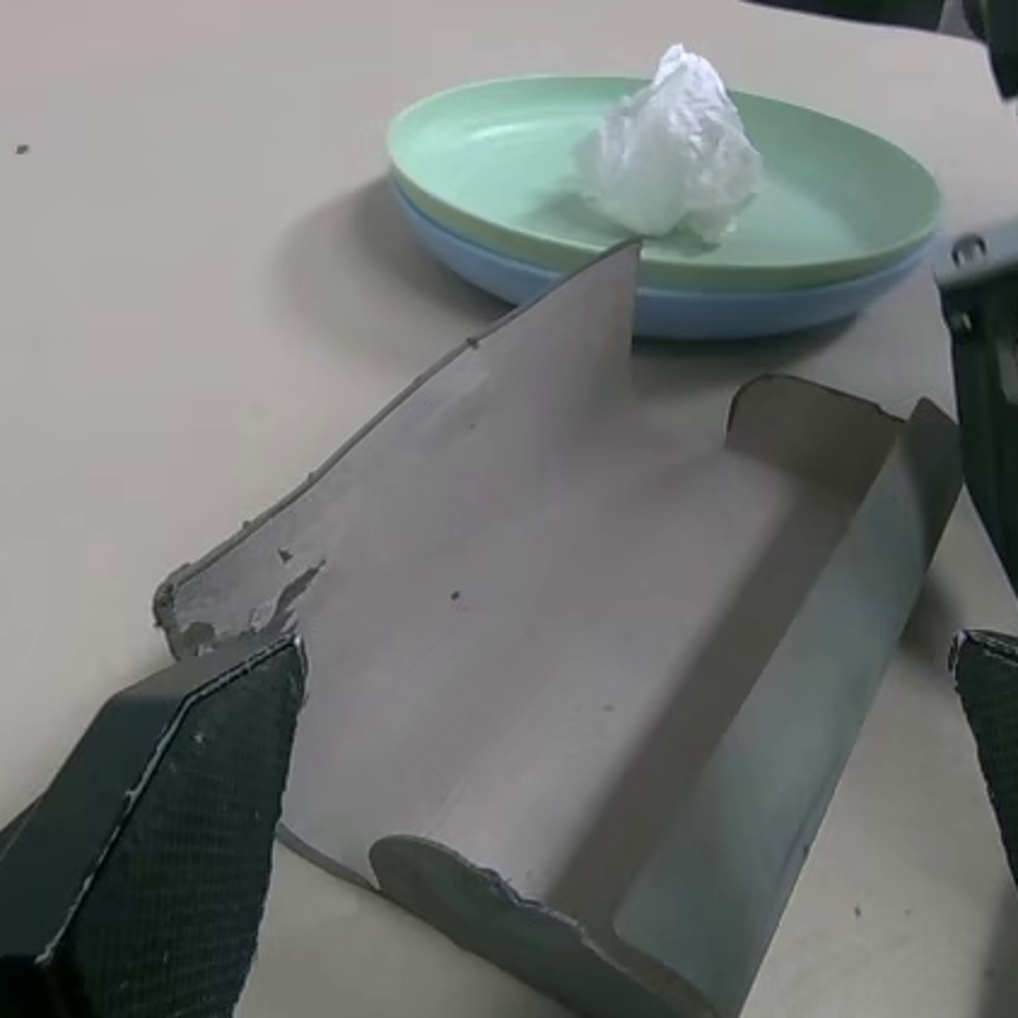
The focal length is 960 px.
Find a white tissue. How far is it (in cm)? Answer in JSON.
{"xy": [669, 162], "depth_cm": 30.2}
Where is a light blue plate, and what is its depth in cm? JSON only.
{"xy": [695, 314], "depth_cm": 27.4}
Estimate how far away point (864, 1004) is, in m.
0.146
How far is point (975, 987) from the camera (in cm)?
14.8
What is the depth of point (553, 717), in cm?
18.6
